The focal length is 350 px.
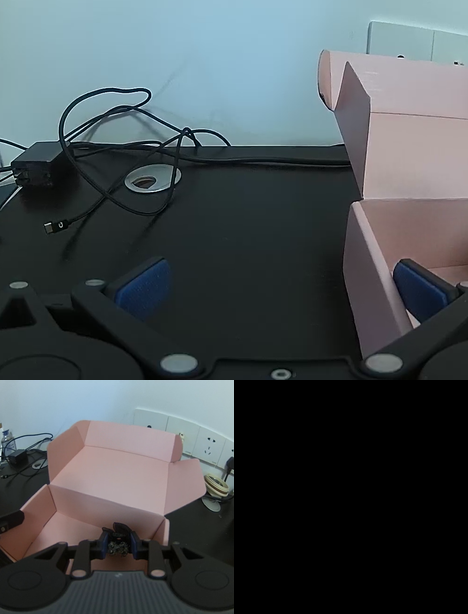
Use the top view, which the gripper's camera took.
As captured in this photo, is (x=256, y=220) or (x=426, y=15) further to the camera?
(x=426, y=15)

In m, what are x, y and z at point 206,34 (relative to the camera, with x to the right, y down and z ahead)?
(-0.037, -0.184, 0.386)

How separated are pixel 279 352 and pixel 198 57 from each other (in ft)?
1.118

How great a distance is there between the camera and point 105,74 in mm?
416

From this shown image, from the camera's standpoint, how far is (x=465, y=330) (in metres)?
0.067

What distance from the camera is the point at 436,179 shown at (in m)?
0.207

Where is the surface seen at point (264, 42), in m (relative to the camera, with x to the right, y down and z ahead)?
(0.033, -0.173, 0.387)

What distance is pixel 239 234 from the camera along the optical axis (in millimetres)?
276

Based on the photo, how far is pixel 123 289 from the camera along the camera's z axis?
104mm

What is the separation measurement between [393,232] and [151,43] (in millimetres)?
346

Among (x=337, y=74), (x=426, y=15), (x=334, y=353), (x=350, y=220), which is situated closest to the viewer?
(x=334, y=353)

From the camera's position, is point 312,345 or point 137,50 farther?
point 137,50

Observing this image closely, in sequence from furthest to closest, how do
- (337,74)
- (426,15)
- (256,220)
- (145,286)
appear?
(426,15) > (256,220) > (337,74) > (145,286)

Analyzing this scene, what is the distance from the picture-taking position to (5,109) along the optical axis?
1.455ft

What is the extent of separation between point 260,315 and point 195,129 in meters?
0.292

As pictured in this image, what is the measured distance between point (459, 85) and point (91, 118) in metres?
0.438

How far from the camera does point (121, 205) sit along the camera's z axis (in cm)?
28.2

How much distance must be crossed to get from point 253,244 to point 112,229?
0.120m

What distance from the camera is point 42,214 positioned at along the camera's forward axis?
0.300 metres

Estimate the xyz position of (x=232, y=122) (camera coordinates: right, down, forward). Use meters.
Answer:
(-0.003, -0.084, 0.435)

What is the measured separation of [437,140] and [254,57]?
239 millimetres

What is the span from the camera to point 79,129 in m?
0.451

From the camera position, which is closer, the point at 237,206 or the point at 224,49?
the point at 237,206
